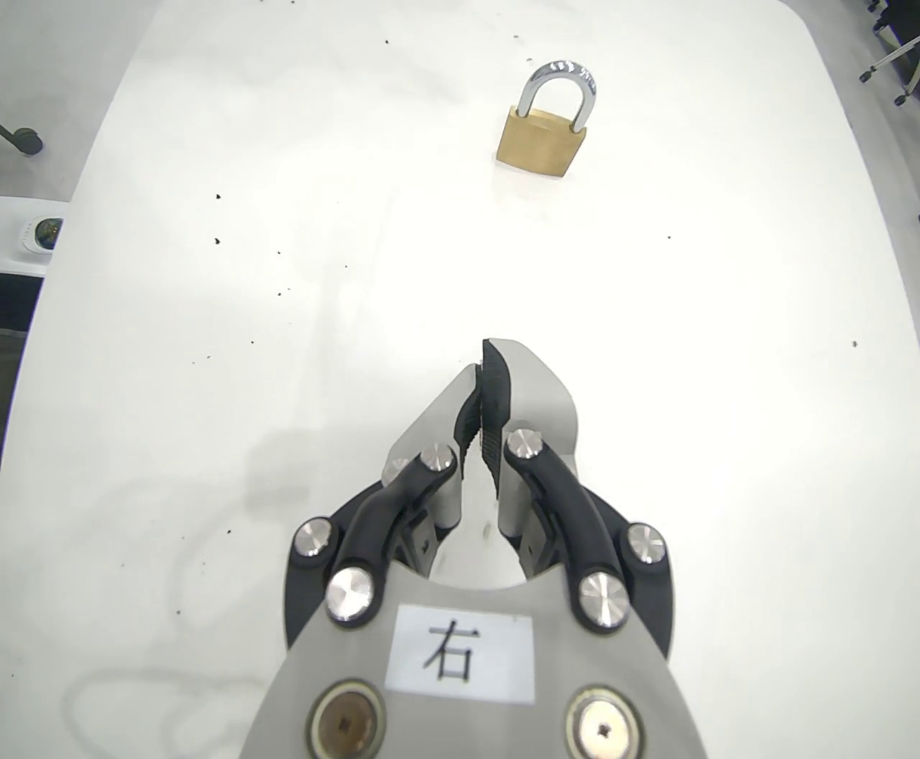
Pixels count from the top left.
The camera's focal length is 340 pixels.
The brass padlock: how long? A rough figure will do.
0.06 metres.

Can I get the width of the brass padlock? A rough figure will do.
0.04 metres.

